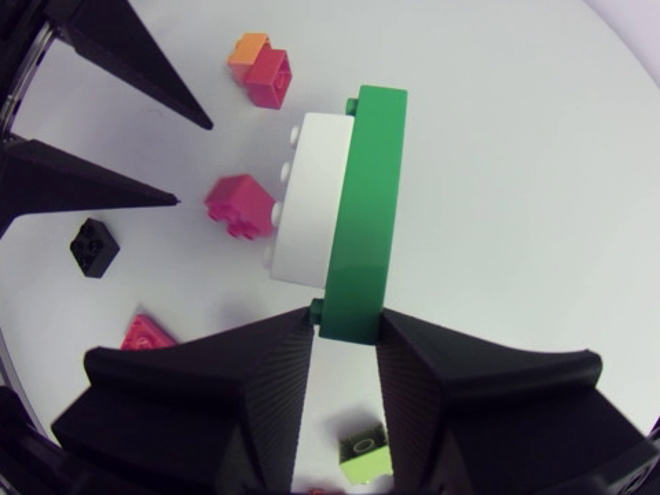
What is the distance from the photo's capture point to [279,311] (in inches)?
7.38

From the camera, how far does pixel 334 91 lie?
205mm

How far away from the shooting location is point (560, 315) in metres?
0.179

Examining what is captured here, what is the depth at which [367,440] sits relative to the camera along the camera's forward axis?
165 millimetres

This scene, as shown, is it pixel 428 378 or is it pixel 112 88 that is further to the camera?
pixel 112 88

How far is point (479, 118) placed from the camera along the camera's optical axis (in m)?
0.200

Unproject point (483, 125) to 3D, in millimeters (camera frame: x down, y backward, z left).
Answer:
(-89, -199, -113)

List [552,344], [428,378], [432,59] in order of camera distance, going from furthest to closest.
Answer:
[432,59] > [552,344] > [428,378]

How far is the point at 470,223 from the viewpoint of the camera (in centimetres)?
19.0

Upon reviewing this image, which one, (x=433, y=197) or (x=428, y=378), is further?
(x=433, y=197)

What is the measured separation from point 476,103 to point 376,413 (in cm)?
23.1

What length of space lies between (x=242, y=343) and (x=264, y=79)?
0.550ft

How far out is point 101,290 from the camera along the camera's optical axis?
0.193 m

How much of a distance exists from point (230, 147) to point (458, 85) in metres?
0.177

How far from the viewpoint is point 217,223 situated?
19.6cm

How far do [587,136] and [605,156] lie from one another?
1.05 inches

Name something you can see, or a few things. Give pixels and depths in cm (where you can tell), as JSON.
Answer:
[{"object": "white brick", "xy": [312, 194], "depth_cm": 12.1}, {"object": "long green plate", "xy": [367, 206], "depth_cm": 11.8}, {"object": "small red brick", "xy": [244, 206]}]

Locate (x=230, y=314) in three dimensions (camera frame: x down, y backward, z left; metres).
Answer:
(0.042, -0.188, 0.063)
